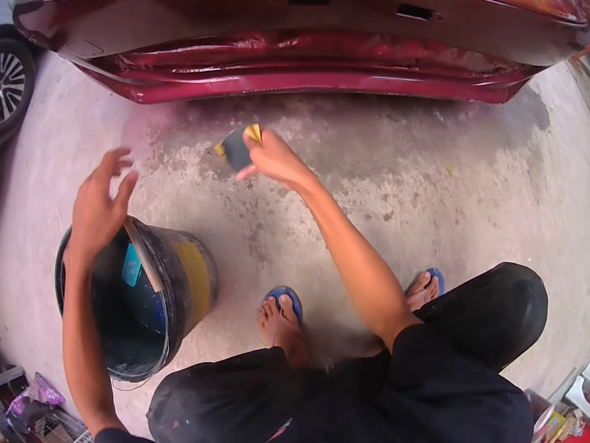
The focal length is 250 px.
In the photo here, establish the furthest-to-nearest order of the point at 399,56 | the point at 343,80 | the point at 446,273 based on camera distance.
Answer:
the point at 446,273, the point at 343,80, the point at 399,56

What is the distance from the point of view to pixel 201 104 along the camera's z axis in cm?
65.4

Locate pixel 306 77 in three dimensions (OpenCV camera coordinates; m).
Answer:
(0.022, -0.278, 0.421)

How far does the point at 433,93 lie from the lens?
43.1 cm

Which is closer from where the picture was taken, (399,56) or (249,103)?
(399,56)

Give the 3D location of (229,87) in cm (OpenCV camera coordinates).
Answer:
(-13.5, -27.9, 44.8)

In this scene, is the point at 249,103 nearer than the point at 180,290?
No

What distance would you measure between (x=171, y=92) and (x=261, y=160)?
32.4 centimetres

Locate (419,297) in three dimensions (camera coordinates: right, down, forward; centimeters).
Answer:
(32.4, 19.4, 56.7)

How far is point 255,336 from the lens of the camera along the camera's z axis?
2.038ft

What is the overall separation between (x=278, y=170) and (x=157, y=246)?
0.718ft

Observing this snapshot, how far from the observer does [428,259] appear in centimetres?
61.5

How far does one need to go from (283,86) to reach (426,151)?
45.1 centimetres

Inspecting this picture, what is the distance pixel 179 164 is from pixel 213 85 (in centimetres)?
28.9

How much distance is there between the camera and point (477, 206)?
620mm

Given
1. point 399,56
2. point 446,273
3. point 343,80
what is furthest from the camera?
point 446,273

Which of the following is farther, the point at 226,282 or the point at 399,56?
the point at 226,282

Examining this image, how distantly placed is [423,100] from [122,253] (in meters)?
0.97

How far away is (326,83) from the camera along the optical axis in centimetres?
42.7

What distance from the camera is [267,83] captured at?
43.8 centimetres

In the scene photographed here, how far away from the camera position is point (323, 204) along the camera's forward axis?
0.34m

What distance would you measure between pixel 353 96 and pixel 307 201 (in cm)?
47.5

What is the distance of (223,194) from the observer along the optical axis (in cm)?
64.2
